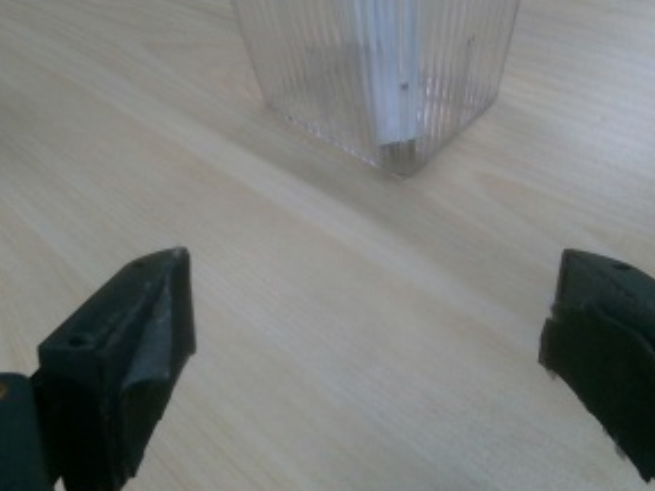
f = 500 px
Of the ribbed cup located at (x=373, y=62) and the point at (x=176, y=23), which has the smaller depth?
ribbed cup located at (x=373, y=62)
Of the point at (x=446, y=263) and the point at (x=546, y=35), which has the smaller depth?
point at (x=446, y=263)
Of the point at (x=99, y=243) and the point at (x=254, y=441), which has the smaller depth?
point at (x=254, y=441)
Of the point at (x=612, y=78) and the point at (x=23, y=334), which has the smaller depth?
point at (x=23, y=334)
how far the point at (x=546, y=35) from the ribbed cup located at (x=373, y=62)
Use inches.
6.1
